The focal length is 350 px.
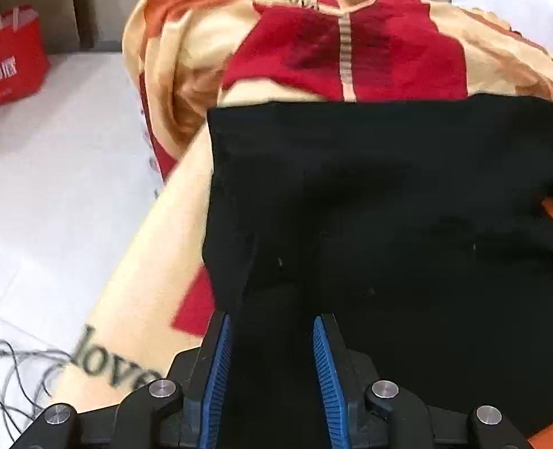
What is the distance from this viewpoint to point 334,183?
21.2 centimetres

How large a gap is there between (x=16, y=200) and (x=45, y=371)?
540 mm

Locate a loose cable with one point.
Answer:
[14,381]

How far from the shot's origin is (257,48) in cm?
32.2

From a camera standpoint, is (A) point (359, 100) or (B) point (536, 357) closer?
(B) point (536, 357)

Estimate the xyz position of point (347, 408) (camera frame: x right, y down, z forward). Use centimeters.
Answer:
(1.6, 4.2, 7.1)

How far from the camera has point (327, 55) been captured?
0.32 metres

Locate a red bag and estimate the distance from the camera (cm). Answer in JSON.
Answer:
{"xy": [8, 63], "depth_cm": 97.5}

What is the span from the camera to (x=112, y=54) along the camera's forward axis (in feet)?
4.34

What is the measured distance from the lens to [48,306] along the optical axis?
0.67 meters

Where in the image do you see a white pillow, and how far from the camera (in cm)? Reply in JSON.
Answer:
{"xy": [509, 6], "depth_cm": 56.7}

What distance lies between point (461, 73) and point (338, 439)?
0.35m

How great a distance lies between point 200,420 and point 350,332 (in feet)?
0.37

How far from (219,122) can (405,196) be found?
13.8 centimetres

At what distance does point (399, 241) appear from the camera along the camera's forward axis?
0.20 m

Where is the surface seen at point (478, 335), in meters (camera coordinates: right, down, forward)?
(0.114, 0.061, 0.167)

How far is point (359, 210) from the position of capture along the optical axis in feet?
0.68

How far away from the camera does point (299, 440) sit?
13.2cm

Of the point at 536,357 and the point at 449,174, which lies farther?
the point at 449,174

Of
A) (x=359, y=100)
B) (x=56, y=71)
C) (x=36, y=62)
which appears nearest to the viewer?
(x=359, y=100)
